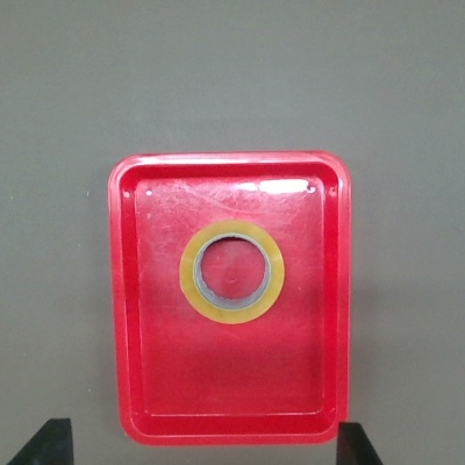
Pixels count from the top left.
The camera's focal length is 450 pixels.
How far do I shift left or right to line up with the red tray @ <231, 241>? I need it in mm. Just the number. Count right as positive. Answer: 6
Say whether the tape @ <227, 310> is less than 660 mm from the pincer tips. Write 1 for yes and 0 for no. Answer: 1
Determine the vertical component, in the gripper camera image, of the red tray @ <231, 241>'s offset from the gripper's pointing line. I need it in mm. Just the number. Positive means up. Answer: 50
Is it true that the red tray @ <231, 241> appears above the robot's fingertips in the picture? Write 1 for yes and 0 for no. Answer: 1
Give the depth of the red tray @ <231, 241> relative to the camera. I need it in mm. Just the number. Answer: 523
